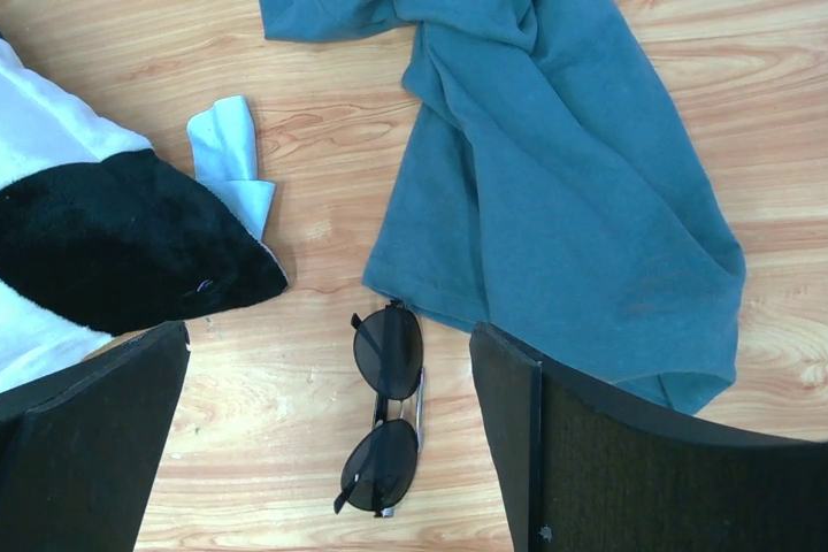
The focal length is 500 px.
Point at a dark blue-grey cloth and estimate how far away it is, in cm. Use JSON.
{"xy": [556, 236], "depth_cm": 29.1}
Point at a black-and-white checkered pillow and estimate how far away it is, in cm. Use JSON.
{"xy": [47, 244], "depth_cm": 27.6}
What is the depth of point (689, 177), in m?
0.31
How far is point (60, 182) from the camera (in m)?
0.28
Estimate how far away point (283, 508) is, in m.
0.35
